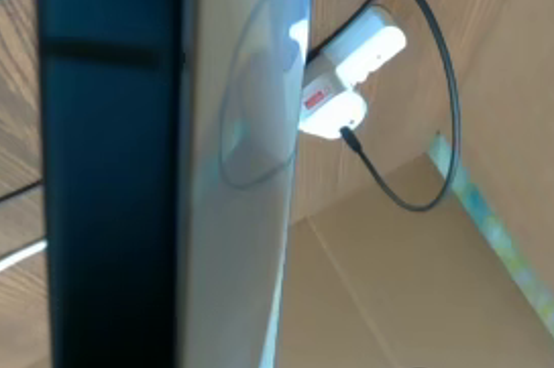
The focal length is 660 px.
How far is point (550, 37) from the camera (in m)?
0.616
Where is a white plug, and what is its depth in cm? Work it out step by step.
Location: (369, 41)
Endpoints: (313, 132), (381, 9)
Apparent size = sqrt((381 - 313)^2 + (132 - 9)^2) = 141 px
Actual size ≈ 11.0 cm
Distance = focal length * actual size / apparent size = 660 * 11.0 / 141 = 51.5 cm
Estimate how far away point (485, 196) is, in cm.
93.6
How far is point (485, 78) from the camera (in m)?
0.770
